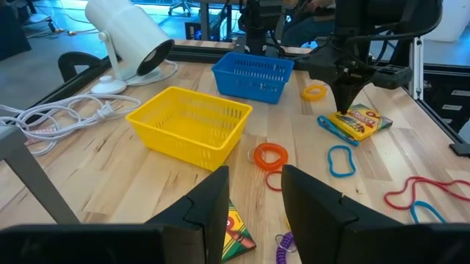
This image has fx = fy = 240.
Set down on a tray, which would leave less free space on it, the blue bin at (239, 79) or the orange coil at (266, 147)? The blue bin
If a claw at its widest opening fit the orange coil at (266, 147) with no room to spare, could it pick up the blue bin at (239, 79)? No
